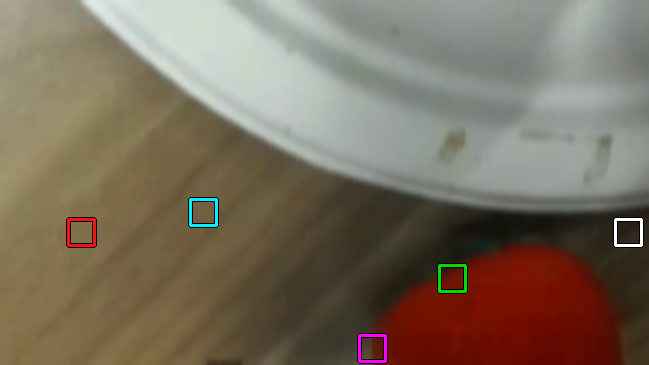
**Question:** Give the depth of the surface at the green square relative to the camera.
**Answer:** 0.16 m

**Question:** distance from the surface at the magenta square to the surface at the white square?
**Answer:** 0.06 m

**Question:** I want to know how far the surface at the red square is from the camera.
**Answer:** 0.17 m

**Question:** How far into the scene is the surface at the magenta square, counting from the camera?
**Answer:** 0.18 m

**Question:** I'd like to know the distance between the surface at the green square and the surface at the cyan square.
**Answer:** 0.05 m

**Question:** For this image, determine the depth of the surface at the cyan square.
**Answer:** 0.17 m

